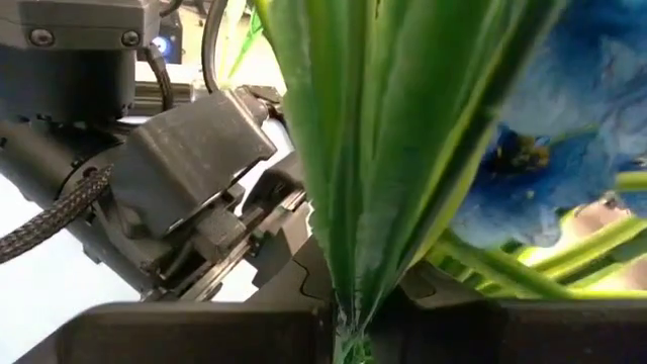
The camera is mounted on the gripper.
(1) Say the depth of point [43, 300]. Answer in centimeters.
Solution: Roughly 23.9 centimetres
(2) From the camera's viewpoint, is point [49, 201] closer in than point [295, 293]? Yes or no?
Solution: No
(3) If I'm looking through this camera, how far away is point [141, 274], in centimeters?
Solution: Roughly 14.1 centimetres
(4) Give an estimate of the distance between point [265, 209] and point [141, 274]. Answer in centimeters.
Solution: Roughly 6.8 centimetres
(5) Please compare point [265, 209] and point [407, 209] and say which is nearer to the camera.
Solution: Point [407, 209]
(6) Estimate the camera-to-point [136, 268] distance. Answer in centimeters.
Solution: Roughly 14.0 centimetres
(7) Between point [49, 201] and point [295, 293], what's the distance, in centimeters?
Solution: Roughly 14.7 centimetres
